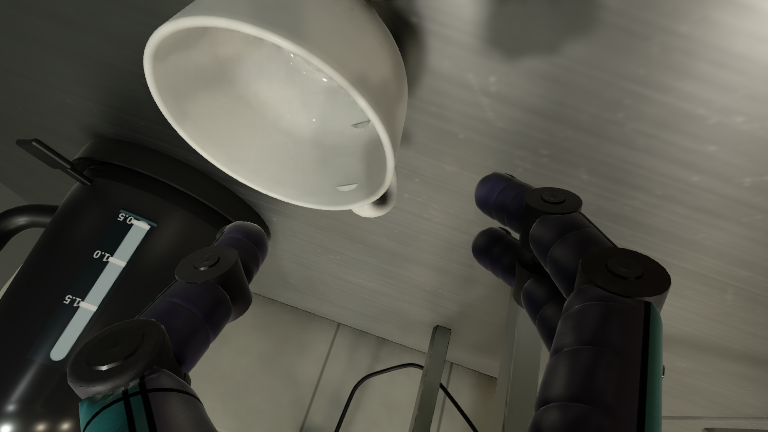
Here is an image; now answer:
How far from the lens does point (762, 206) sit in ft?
0.576

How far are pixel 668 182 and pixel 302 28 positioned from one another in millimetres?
176

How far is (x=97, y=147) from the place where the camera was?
30.7 cm

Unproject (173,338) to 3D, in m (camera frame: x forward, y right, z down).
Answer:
(0.064, -0.035, 0.020)

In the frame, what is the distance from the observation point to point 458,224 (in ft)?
0.876

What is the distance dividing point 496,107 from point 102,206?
0.948 ft

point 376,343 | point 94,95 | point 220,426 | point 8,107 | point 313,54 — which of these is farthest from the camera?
point 376,343

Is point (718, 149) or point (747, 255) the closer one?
point (718, 149)

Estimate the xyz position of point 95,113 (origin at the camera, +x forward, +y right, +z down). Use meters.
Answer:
(0.286, -0.213, -0.076)

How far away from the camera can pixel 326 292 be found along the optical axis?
0.514 meters

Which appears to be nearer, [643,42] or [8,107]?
[643,42]

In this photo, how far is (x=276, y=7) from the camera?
0.332 ft

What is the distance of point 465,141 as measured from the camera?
0.196 metres

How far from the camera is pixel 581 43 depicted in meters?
0.138

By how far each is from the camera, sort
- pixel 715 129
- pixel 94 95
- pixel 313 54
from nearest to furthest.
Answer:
1. pixel 313 54
2. pixel 715 129
3. pixel 94 95

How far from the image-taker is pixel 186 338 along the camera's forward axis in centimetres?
6.6

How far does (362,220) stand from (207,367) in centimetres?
44.0

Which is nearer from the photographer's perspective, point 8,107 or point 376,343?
point 8,107

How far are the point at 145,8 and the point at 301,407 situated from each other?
557 mm

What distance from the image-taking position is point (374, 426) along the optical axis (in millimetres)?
589

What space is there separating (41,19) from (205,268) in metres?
0.238

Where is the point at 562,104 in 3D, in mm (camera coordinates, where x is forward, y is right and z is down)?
(161, 74, -46)

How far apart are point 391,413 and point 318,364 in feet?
0.446
